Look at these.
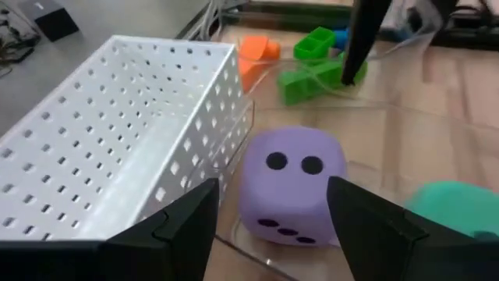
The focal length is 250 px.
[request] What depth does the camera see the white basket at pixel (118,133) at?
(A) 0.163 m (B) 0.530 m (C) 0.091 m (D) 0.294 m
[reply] D
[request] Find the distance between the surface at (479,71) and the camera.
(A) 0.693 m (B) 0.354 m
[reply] B
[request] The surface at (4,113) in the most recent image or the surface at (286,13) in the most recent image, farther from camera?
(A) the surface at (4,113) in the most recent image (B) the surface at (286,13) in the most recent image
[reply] A
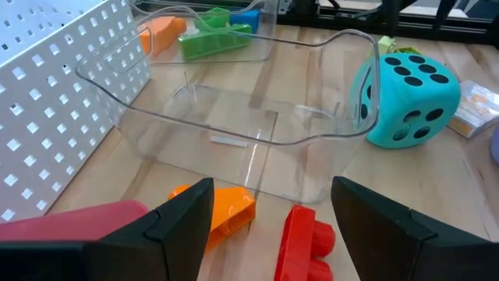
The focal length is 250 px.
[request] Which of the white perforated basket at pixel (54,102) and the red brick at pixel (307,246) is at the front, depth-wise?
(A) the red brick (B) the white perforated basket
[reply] A
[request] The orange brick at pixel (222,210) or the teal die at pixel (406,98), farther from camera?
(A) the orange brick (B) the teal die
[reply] B
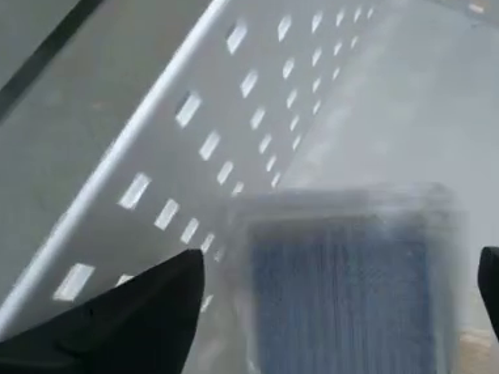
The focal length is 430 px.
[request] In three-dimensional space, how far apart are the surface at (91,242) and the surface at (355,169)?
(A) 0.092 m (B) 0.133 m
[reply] B
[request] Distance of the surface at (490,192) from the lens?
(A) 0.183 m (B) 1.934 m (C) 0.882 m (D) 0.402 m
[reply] A
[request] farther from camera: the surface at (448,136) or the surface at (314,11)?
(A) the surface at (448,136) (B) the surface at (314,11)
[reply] A
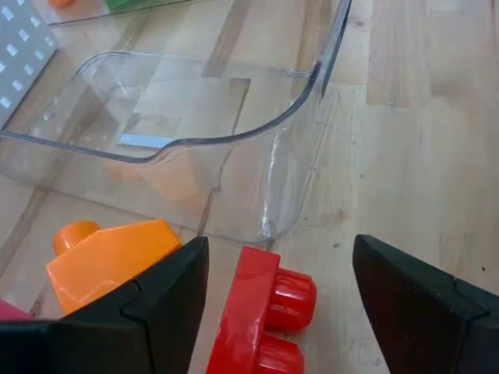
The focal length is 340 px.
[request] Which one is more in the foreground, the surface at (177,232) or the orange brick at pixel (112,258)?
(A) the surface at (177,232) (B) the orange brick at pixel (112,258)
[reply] B
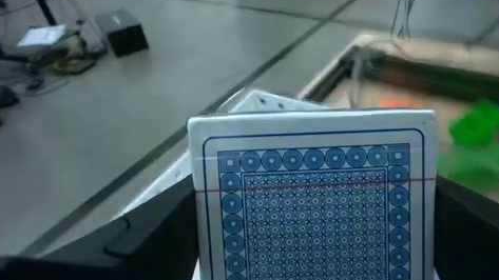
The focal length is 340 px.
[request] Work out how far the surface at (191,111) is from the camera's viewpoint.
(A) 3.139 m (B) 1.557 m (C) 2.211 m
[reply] C
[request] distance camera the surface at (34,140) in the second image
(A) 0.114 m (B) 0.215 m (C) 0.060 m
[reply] B
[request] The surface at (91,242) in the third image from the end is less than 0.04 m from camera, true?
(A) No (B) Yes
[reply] A
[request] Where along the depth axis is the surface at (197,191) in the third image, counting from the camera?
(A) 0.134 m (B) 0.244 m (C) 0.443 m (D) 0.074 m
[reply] A
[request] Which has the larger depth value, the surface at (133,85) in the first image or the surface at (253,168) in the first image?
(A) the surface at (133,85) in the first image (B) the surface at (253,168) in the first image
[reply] A
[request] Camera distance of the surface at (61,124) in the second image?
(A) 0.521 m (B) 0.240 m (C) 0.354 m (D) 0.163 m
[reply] B
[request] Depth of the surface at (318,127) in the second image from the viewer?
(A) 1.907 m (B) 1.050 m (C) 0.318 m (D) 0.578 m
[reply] C
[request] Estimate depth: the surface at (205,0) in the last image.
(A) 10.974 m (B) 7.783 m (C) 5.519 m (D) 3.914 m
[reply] D
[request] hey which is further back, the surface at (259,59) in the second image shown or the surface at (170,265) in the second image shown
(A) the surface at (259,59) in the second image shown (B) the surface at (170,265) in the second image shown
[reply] A
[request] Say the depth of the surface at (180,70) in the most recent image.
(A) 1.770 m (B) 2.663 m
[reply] B
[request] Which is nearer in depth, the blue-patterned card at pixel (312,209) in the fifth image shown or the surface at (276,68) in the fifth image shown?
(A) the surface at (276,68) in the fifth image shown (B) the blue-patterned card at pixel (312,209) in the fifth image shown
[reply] B
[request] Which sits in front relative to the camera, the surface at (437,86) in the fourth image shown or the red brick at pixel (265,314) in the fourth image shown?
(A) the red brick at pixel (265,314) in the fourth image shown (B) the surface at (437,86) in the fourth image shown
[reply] A
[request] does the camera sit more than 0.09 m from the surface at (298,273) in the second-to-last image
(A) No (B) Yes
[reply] B
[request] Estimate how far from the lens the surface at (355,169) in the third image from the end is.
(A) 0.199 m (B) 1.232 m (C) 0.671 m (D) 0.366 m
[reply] A
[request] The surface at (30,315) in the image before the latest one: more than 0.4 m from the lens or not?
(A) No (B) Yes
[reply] A
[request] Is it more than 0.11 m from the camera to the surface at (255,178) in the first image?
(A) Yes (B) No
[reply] A
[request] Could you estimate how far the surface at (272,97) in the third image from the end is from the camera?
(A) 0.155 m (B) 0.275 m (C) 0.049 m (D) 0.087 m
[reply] A
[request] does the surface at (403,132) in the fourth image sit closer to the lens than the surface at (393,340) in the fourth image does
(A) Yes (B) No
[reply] B
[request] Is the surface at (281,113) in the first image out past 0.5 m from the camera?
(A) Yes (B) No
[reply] B
